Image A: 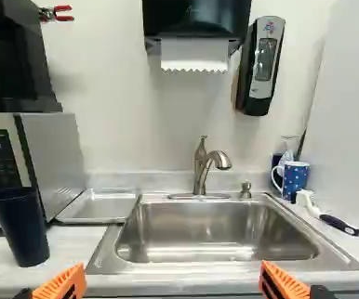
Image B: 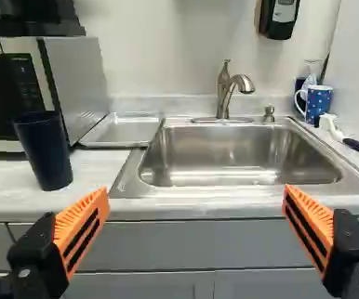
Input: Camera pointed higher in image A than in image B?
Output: yes
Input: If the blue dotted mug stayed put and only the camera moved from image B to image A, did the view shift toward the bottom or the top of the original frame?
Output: the top
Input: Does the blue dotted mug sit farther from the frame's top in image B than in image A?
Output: no
